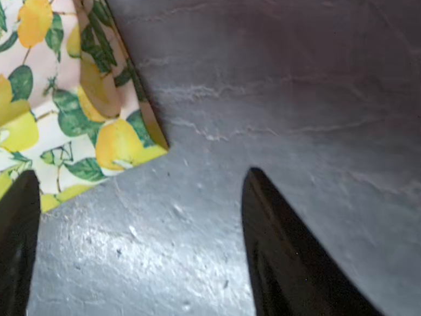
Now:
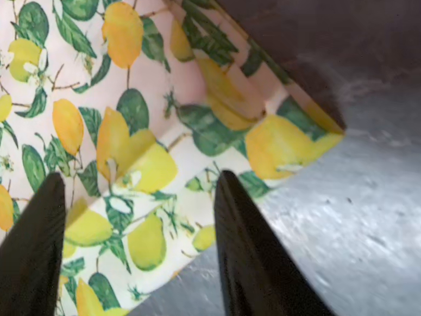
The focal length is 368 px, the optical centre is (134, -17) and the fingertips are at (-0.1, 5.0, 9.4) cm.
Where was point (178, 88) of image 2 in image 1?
[60, 75]
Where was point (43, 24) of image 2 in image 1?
out of view
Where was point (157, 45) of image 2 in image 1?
[57, 39]
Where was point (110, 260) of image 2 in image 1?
out of view
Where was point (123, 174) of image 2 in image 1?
out of view
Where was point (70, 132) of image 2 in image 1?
out of view
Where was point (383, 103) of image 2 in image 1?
[211, 107]
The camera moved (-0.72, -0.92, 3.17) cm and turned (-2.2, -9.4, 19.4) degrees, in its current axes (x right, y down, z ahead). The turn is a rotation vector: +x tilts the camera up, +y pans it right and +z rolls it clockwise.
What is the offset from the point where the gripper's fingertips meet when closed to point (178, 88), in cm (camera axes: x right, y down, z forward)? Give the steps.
Match in image 1: (60, 75)
Lens distortion: small
With the camera's turn undone = (60, 75) rotated by (2.2, 9.4, -19.4) degrees = (152, 68)
Shift in x = 152 − 178 = -26 px
Pixels from centre = 152 − 134 = 18 px
Depth = (focal length × move right − pixels from centre × move ahead) ÷ shift = (368 × (-0.72) − 18 × 3.17) ÷ (-26) = (-264.96 − 57.06) ÷ (-26) = -322.02 ÷ (-26) = 12.4 cm
Right of the camera ≈ 1.5 cm
Down from the camera ≈ 3.3 cm
From the fingertips = (right, down, depth) − fingertips = (1.5, 3.3, 12.4) − (-0.1, 5.0, 9.4) = (1.6, -1.7, 3.0) cm
Between the fingers? no
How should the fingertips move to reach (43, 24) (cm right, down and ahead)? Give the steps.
Match in image 1: out of view, so can't triangulate
Estimated depth ≈ 16.6 cm
Right of the camera = (x − centre x) × depth ÷ focal length = (43 − 134) × 16.6 ÷ 368 = -4.1 cm
Down from the camera = (y − centre y) × depth ÷ focal length = (24 − (-17)) × 16.6 ÷ 368 = 1.8 cm
From the fingertips = (right, down, depth) − fingertips = (-4.1, 1.8, 16.6) − (-0.1, 5.0, 9.4) = (-4.0, -3.2, 7.2) cm
Between the fingers? no
